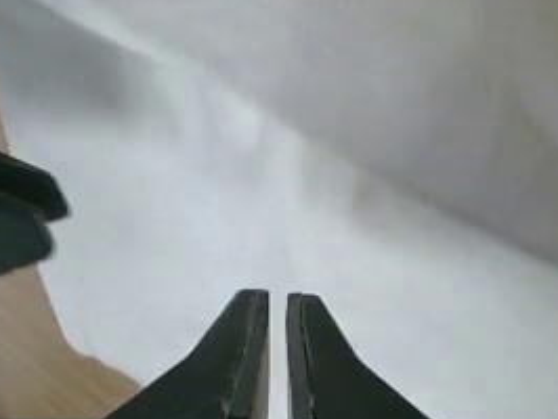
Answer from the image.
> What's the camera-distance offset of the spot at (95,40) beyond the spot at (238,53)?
about 6 cm
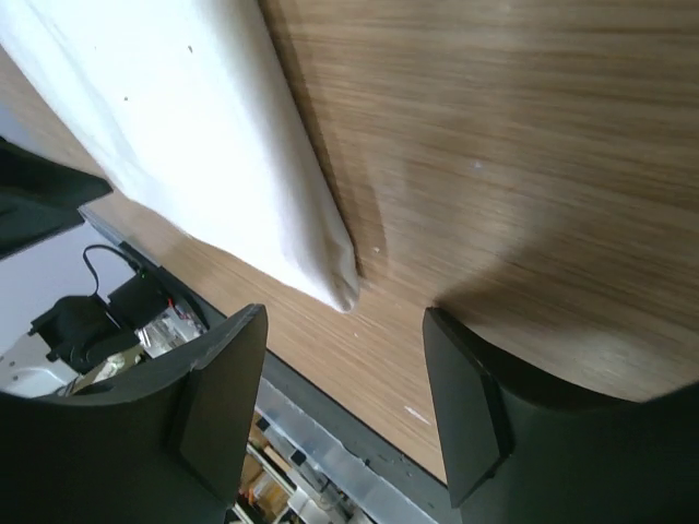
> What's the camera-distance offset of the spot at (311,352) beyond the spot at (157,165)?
about 11 cm
